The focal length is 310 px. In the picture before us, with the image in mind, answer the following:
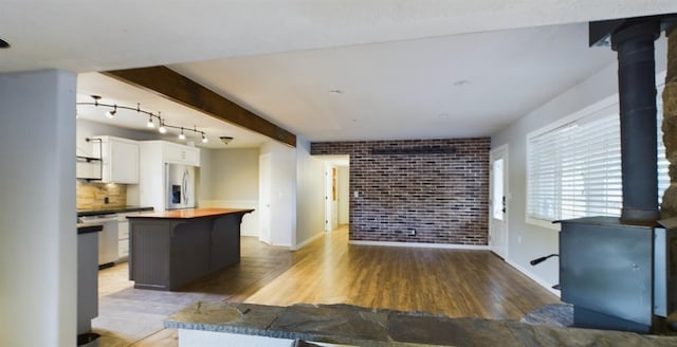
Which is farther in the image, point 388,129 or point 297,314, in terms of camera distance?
point 388,129

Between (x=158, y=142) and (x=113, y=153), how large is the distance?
0.67 meters

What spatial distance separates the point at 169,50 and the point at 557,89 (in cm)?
362

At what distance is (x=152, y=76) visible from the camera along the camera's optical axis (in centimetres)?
254

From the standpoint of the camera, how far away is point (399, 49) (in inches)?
89.7

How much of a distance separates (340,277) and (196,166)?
4.05 metres

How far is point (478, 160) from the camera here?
6.44m

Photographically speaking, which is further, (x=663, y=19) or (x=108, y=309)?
(x=108, y=309)

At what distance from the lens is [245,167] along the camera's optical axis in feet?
25.6

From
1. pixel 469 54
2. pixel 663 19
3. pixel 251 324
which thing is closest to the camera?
pixel 251 324

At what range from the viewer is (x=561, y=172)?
3566 mm

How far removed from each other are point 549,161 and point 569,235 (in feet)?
8.60

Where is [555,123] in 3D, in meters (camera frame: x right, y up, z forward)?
(2.52, 0.58, 3.61)

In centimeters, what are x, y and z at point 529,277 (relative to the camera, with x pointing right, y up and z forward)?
(260, -142, 425)

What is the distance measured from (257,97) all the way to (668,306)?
11.6 ft

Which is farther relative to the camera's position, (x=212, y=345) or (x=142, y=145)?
(x=142, y=145)

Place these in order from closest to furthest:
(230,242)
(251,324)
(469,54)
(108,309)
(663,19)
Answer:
(251,324), (663,19), (469,54), (108,309), (230,242)

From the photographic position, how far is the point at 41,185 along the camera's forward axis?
1.86 m

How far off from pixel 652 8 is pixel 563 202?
285cm

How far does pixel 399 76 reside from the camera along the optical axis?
113 inches

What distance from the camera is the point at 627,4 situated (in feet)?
3.73

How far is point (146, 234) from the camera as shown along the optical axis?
151 inches

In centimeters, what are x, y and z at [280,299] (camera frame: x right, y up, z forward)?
(-63, -138, 340)
